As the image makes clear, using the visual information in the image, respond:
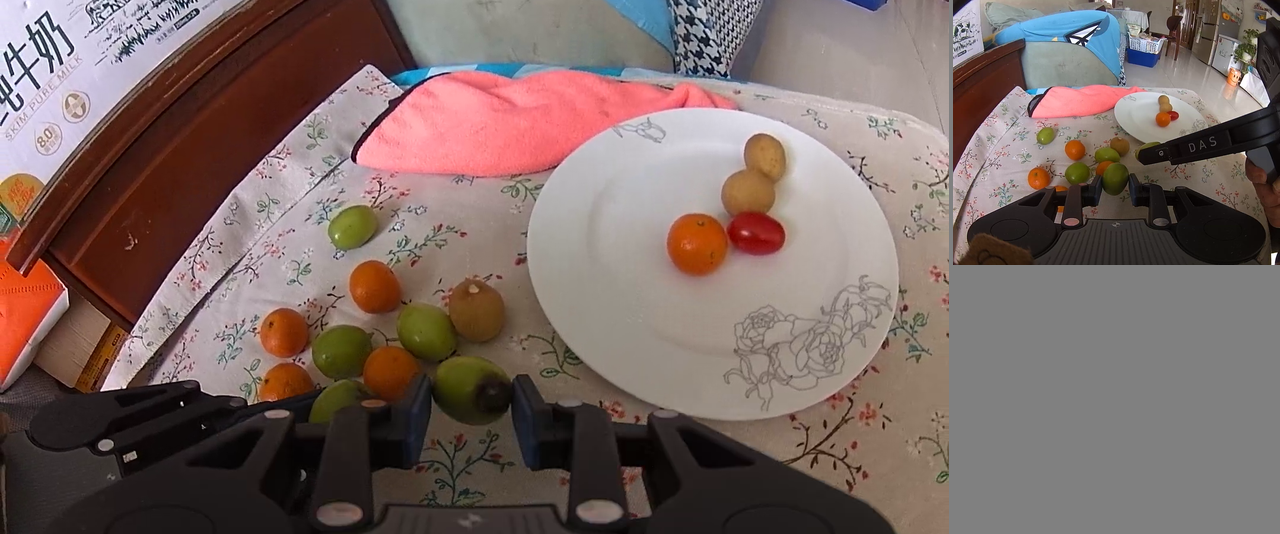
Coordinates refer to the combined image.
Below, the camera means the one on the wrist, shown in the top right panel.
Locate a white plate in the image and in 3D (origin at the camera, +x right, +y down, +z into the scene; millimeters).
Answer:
(1136, 114), at (43, -58, 324)

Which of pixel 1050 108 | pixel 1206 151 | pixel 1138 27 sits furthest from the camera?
pixel 1138 27

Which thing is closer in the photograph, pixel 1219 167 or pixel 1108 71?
pixel 1219 167

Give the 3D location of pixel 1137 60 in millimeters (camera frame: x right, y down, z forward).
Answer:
(256, -988, 1683)

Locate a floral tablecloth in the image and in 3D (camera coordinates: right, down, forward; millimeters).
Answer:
(1004, 146), at (-224, 11, 244)

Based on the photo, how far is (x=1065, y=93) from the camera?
0.336 m

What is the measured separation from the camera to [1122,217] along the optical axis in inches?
6.77

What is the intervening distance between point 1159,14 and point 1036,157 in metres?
4.828

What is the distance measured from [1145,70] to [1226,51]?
69.53 inches

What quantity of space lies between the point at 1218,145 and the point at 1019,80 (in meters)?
0.527

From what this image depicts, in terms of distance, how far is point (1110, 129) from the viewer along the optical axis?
0.960 ft

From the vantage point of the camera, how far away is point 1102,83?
1.514 ft

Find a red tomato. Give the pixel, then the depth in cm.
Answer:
(1173, 115), 30.7 cm

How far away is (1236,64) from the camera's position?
1.740m

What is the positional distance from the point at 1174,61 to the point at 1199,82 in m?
0.880

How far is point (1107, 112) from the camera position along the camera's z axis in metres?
0.336

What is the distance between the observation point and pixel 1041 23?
31.2 cm

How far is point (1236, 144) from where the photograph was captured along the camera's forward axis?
7.1 centimetres

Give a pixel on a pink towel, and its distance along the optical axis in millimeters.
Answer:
(1075, 101), 323 millimeters

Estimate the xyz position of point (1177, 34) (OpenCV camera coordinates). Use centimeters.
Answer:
(95.7, -168.4, 183.7)

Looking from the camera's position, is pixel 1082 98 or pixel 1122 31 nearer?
pixel 1082 98

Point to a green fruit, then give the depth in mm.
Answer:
[1115, 178], 137 mm
